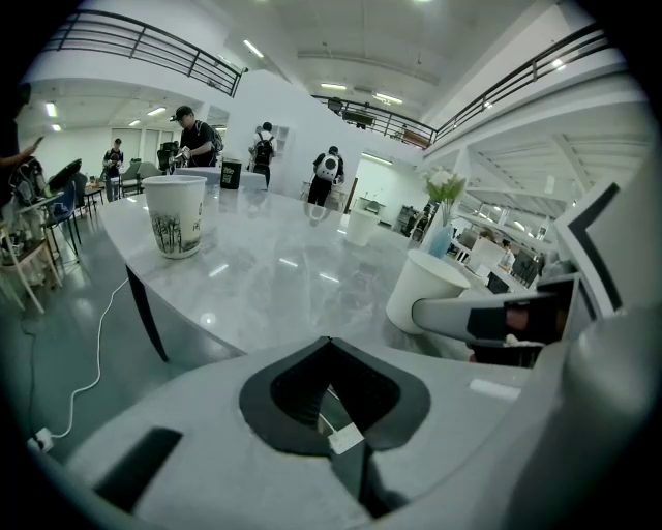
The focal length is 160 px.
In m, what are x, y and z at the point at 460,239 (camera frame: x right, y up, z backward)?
(1.850, 0.300, -1.849)

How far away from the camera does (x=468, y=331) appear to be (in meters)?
0.08

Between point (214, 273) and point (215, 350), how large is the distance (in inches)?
3.50

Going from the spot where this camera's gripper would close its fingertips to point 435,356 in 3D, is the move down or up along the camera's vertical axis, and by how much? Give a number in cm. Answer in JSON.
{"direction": "down", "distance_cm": 4.7}

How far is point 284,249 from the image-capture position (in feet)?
0.78

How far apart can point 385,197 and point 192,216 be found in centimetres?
605.9

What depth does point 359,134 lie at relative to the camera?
118.97 inches

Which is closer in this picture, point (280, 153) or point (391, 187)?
point (280, 153)

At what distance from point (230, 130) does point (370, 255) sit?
526.2 cm

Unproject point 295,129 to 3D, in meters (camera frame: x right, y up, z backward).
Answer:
(-0.836, 3.070, -2.995)

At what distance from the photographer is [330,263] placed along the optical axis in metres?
0.24

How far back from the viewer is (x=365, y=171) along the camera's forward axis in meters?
5.07

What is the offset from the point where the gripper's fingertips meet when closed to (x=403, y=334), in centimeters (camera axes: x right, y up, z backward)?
(6.9, -2.6, -3.9)

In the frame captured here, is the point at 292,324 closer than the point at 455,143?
Yes

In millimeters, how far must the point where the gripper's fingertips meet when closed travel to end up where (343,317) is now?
42

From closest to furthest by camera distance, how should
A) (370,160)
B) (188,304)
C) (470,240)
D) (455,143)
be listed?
(188,304), (470,240), (455,143), (370,160)

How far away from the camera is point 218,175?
1.03 metres

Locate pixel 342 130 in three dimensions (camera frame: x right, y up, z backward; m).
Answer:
(0.274, 2.991, -2.994)

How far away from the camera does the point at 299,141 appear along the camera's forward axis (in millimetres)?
3099

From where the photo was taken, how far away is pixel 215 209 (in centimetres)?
31.2

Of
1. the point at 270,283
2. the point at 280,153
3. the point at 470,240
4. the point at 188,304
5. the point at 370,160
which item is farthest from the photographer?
the point at 370,160

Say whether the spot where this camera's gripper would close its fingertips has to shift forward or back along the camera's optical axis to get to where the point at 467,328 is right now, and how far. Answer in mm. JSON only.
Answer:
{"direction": "back", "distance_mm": 28}

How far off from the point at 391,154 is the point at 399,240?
5123mm

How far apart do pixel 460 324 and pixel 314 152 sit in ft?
13.28

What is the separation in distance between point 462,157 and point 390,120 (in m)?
3.39

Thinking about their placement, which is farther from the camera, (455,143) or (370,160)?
(370,160)

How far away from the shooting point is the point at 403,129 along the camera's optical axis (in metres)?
3.95
